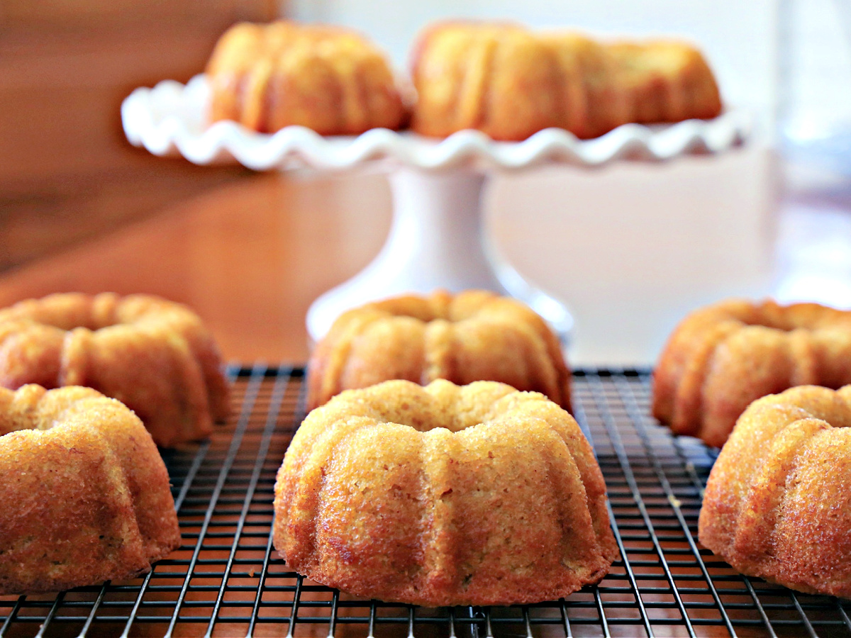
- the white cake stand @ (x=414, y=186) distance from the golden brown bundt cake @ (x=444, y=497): 10.5 inches
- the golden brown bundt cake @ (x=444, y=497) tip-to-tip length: 4.2 inches
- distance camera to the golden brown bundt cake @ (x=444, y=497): 20.4 inches
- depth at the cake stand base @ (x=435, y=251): 29.4 inches
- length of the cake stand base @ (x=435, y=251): 4.5 inches
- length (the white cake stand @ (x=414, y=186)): 10.6 inches
